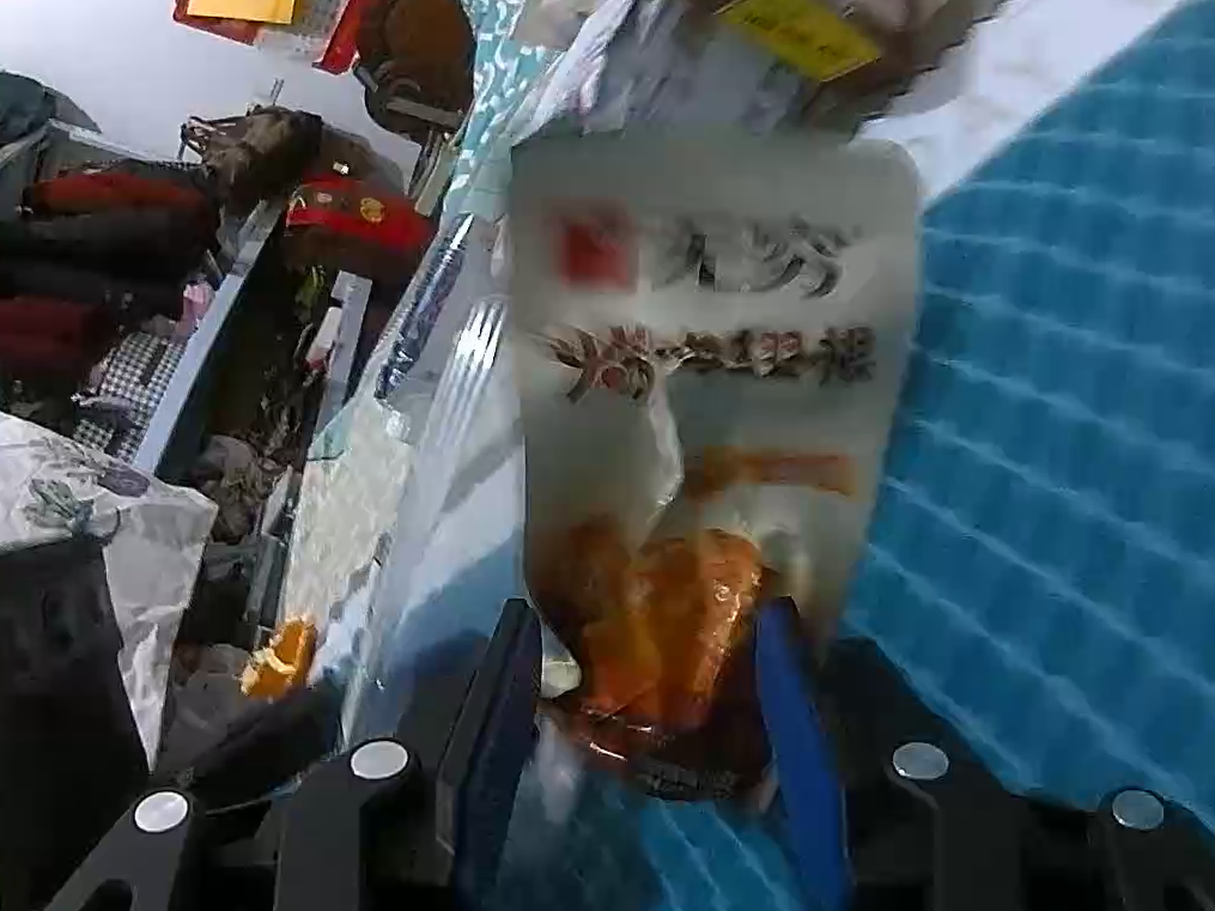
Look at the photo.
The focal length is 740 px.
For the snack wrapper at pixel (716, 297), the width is six centimetres.
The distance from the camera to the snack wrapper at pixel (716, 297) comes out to twelve centimetres.
